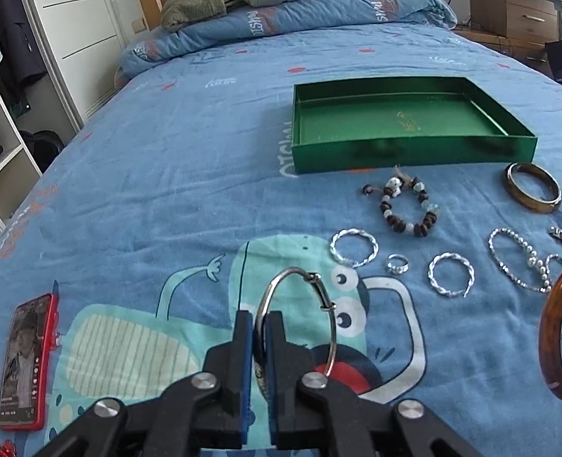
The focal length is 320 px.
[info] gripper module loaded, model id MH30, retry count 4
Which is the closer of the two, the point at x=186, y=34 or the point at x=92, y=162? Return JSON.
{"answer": "point at x=92, y=162"}
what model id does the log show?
MH30
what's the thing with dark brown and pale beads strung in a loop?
it looks like a beaded bracelet.
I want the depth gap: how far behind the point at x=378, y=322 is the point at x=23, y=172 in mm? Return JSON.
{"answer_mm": 755}
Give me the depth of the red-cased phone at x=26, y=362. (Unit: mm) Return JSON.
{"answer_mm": 218}
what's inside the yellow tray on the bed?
the tray is actually green, and it looks empty.
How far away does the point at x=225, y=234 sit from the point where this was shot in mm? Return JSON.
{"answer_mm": 290}
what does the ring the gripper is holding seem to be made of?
it seems to be made of shiny, silvery metal.
